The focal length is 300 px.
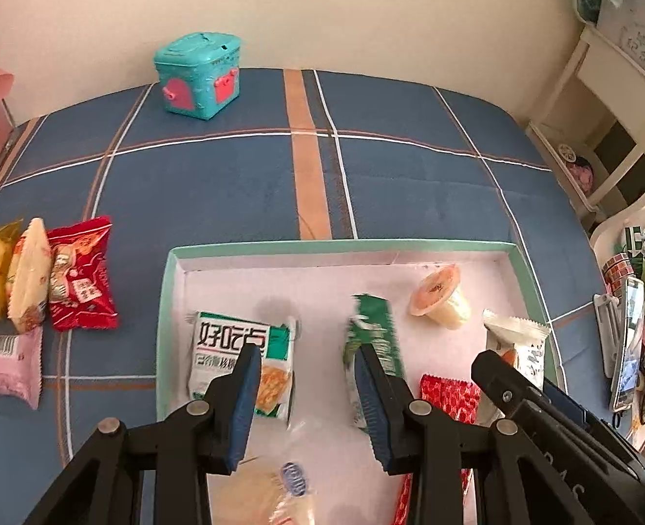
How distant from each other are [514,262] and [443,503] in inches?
9.82

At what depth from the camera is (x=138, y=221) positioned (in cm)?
21.4

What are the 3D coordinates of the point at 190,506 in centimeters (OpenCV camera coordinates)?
(-2.5, 4.7, 4.0)

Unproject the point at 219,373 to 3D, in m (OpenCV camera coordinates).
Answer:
(-0.057, 0.062, 0.152)

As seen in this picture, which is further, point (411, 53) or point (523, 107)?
point (523, 107)

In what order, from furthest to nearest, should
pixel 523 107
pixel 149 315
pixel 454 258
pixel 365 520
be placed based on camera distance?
pixel 523 107 > pixel 454 258 > pixel 149 315 > pixel 365 520

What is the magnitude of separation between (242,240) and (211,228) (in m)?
0.028

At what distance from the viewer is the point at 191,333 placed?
0.166 metres

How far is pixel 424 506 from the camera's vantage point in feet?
0.142

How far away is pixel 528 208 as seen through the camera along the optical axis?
308 mm

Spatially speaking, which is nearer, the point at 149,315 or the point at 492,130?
the point at 149,315

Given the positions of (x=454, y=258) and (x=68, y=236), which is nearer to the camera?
(x=68, y=236)

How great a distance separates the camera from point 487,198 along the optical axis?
295mm

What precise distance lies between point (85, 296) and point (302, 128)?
0.826ft

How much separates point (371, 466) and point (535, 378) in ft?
0.376

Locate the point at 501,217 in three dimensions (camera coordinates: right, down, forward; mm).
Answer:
(197, -50, 286)

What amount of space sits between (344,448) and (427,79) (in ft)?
1.641

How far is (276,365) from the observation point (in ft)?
0.516

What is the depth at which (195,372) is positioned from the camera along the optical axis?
150mm

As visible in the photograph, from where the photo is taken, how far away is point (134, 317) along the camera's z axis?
0.181 m

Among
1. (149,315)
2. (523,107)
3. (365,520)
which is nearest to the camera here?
(365,520)

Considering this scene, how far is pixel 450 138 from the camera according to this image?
33.7 centimetres

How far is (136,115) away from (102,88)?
125 mm
